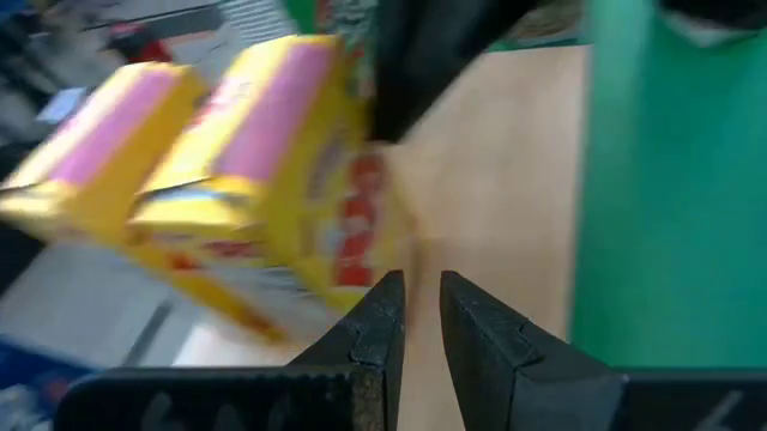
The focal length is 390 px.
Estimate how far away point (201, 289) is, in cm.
16.0
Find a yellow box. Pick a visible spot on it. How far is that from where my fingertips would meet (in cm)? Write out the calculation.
Where the fingertips would meet: at (422, 287), depth ≈ 11.0 cm
Yellow box: at (270, 201), depth ≈ 9.5 cm
Ahead = object depth − fingertip depth = 9.5 − 11.0 = -1.5 cm
Right of the fingertips ≈ -3.9 cm
Down from the fingertips ≈ -2.3 cm
Straight-line distance = √(ahead² + right² + down²) = √((-1.5)² + (-3.9)² + (-2.3)²) = 4.8 cm
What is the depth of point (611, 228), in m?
0.232
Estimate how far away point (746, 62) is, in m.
0.274
